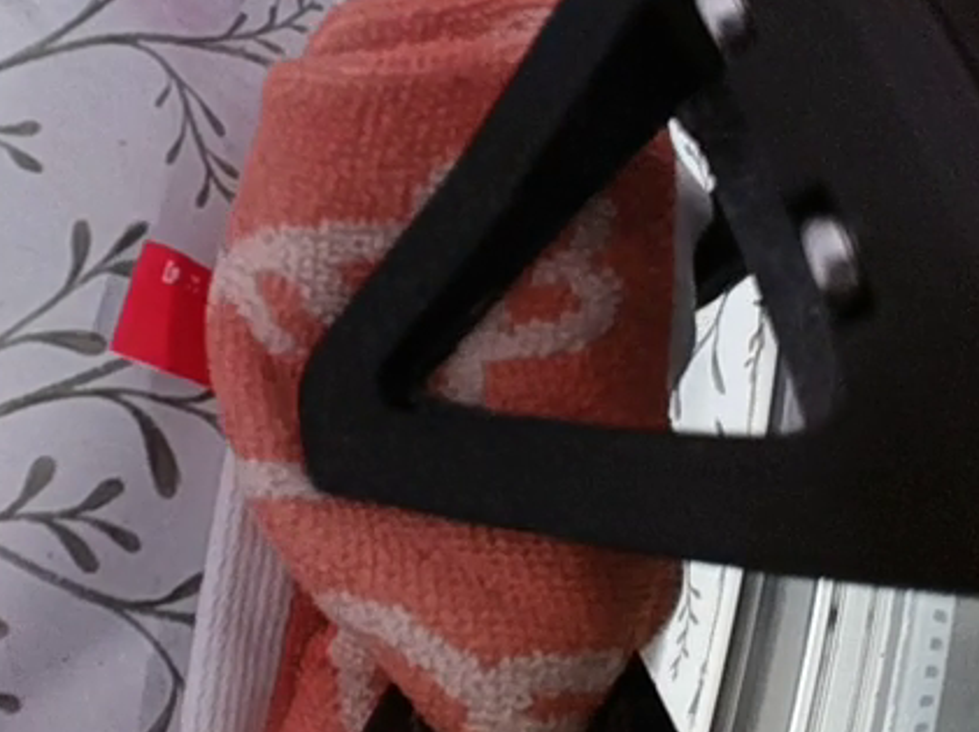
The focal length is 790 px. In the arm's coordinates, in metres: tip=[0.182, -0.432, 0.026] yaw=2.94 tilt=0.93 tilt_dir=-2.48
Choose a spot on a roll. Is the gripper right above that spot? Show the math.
Roll: at (456, 637)
Where the gripper would land: (406, 637)
Gap right in the image ≈ -0.022 m, ignoring height (the point only appears right of the landing spot because of the viewpoint)
Gap up in the image ≈ 0.012 m
Image right, in the arm's axes = (cos(yaw), sin(yaw)) = (cos(2.94), sin(2.94)) = (-0.980, 0.200)
Image up, in the arm's axes = (-sin(yaw), cos(yaw)) = (-0.200, -0.980)
Move = gap right · image right + gap up · image up = -0.022 · (-0.980, 0.200) + 0.012 · (-0.200, -0.980) = (0.019, -0.016) m
Target = tip + move = (0.182, -0.432) + (0.019, -0.016) = (0.201, -0.448) m
Length of the move = √(0.019² + (-0.016)²) = 0.025 m
Lined up (within 0.02 m)? 0.025 ≥ 0.02, so no
